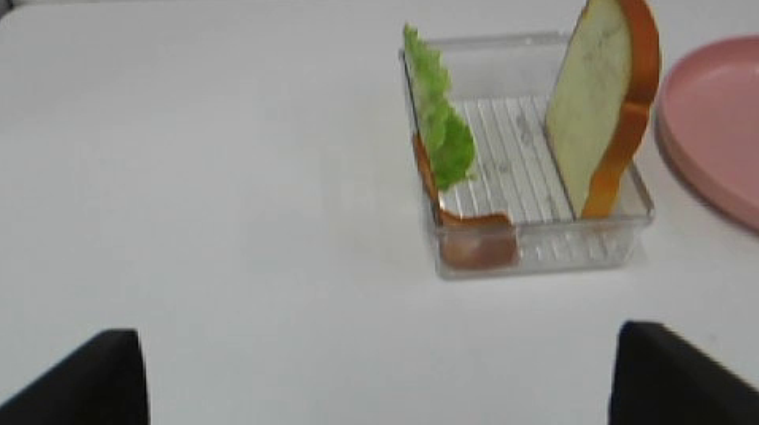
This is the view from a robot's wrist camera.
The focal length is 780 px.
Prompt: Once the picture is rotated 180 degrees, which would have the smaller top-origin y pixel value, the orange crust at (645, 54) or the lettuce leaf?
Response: the lettuce leaf

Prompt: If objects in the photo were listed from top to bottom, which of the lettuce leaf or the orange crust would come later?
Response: the lettuce leaf

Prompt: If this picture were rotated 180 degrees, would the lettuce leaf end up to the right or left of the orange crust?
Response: right

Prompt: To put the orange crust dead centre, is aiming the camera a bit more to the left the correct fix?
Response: no

